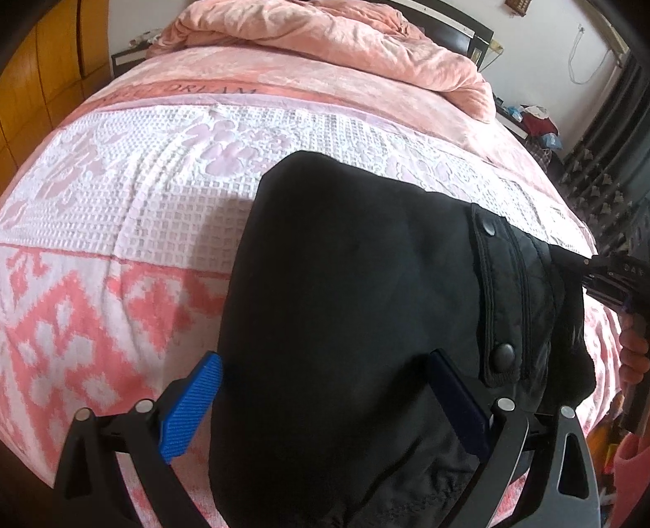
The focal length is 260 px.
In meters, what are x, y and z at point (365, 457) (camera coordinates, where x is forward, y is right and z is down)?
(0.108, 0.022, 0.104)

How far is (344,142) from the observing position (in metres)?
0.34

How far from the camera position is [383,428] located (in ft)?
0.38

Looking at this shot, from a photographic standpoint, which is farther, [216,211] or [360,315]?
[216,211]

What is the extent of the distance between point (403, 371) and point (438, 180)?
315 millimetres

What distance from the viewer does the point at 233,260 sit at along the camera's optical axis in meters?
0.20

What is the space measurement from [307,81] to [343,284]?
55.5 cm

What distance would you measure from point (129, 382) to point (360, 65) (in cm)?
91.0

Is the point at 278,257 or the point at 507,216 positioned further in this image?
the point at 507,216

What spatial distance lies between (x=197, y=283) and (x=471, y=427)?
0.20 m

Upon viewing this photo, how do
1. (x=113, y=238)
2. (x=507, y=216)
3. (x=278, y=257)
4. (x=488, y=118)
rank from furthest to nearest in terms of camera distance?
1. (x=488, y=118)
2. (x=507, y=216)
3. (x=113, y=238)
4. (x=278, y=257)

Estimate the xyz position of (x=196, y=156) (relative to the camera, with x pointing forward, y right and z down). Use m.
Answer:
(0.263, -0.154, -0.132)

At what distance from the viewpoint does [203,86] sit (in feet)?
1.26

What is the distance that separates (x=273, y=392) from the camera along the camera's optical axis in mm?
120

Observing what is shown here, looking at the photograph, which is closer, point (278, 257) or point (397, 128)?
point (278, 257)

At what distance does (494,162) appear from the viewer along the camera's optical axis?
1.640 ft

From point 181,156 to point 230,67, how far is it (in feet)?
1.43

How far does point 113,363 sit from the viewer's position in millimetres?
135

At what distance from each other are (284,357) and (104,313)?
0.535 feet

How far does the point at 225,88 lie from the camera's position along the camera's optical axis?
388mm

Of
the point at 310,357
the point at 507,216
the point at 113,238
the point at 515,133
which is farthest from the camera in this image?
the point at 515,133

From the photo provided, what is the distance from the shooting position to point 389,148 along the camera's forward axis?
0.36m

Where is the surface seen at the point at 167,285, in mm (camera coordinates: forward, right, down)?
(179, -128, 16)
